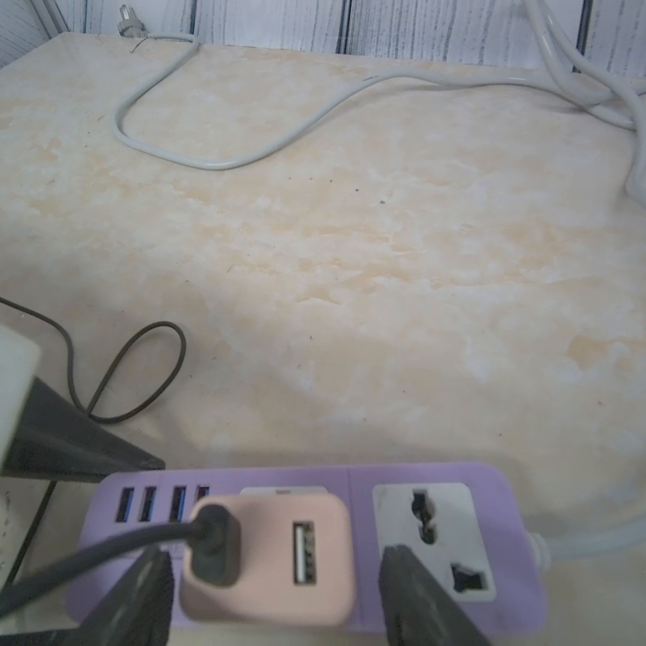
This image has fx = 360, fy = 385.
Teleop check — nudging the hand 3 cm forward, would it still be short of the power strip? No.
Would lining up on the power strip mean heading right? Yes.
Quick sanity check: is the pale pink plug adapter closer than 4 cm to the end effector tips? Yes.
